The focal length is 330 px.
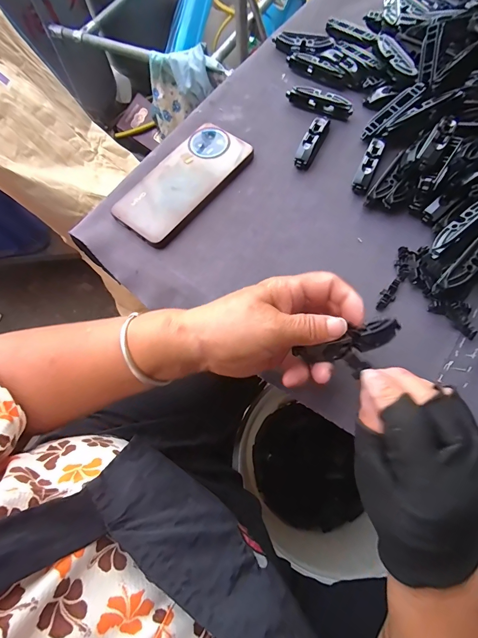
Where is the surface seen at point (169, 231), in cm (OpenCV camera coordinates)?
(-7.4, -9.3, 35.3)

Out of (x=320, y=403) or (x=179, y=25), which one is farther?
(x=179, y=25)

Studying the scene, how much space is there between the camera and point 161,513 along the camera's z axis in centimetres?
22.7

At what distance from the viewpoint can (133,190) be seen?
37.3cm

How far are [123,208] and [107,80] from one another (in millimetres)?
1114

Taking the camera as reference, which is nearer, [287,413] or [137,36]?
[287,413]

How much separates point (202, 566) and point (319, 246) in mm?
290

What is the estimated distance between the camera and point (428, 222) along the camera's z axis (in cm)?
34.0

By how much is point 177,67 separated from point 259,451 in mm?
900

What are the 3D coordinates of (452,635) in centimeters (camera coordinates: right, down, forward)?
(12.6, 18.7, 19.7)

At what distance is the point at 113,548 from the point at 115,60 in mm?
1480

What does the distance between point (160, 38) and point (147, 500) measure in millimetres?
1391

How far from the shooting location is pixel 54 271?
38.13 inches

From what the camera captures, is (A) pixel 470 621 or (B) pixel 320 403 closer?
(A) pixel 470 621

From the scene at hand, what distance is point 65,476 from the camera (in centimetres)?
21.7

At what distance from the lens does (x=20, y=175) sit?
52.8cm

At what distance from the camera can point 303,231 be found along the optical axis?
13.94 inches

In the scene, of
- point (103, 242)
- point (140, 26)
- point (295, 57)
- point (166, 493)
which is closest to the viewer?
point (166, 493)

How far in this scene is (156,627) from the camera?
18.3 centimetres

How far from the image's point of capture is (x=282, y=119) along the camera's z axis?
0.413 metres

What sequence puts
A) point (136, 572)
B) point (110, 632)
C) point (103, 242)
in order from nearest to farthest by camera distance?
1. point (110, 632)
2. point (136, 572)
3. point (103, 242)

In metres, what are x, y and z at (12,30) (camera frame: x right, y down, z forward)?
(-0.463, -0.590, 0.680)

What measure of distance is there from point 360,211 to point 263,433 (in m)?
0.528
